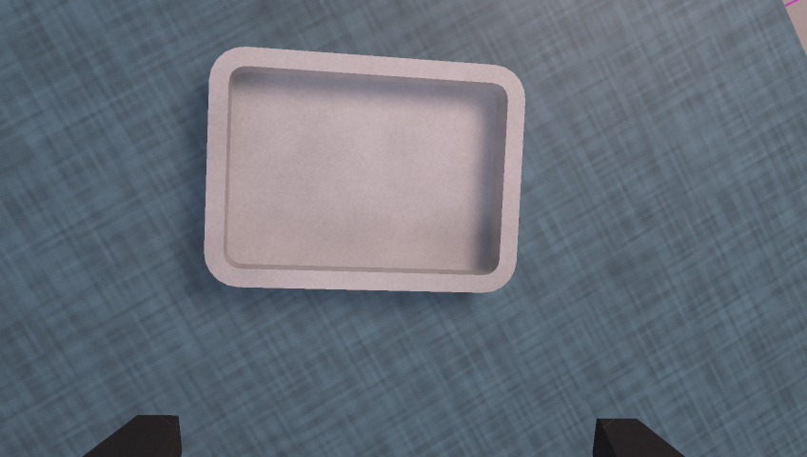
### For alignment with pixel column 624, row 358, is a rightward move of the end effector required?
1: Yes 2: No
1

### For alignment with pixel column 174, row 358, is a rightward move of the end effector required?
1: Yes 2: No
2

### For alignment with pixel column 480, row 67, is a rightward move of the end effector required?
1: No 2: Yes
2

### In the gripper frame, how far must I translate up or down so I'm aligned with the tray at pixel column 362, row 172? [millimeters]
up by 10 mm

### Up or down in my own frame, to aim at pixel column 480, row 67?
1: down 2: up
2

